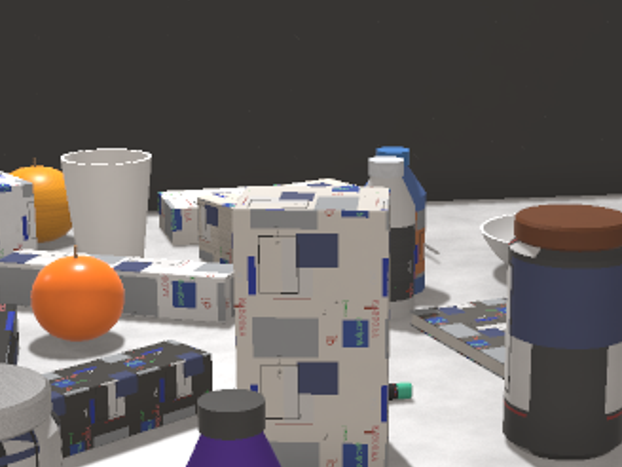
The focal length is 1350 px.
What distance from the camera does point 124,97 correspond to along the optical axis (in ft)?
5.029

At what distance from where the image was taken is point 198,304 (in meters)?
1.146

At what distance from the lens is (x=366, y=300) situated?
0.792 meters

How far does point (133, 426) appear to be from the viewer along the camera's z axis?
2.953ft

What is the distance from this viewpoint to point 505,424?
2.859 feet

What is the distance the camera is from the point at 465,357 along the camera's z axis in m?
1.048

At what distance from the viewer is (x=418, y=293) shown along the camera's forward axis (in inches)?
48.33

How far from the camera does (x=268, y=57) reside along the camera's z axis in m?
1.547

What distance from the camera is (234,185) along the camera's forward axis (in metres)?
1.575
